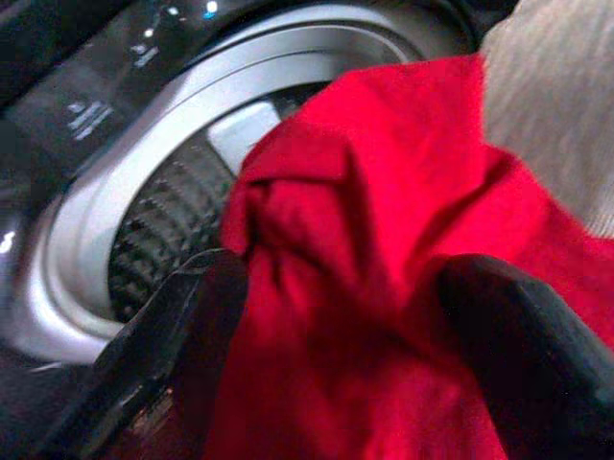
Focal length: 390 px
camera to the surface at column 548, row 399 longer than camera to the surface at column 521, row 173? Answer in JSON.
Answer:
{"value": false}
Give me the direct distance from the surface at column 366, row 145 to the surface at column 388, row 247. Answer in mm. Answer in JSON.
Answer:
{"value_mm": 35}
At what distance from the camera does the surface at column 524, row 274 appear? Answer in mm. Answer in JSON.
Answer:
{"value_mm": 79}
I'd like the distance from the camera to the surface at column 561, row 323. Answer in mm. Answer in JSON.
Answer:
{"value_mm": 66}
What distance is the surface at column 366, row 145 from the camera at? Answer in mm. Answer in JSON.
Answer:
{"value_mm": 119}
